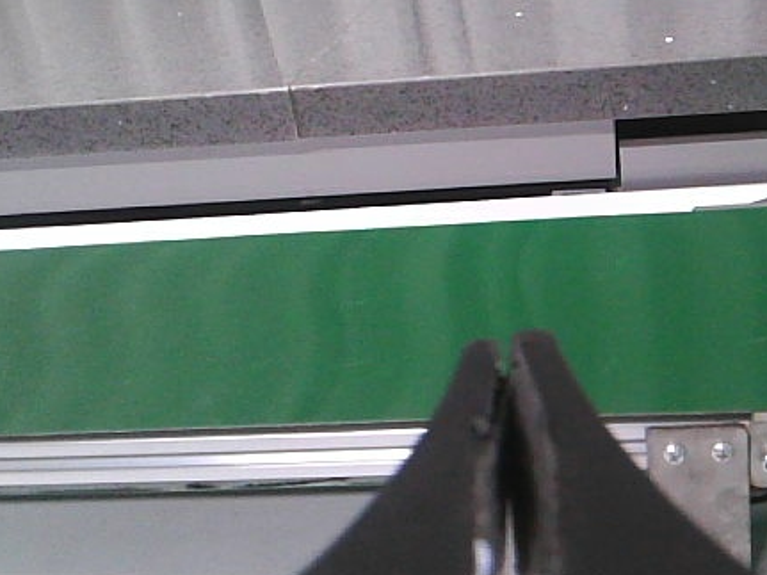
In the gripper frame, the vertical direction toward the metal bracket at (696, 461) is down.
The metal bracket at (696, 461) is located 8.0in from the end effector's fingertips.
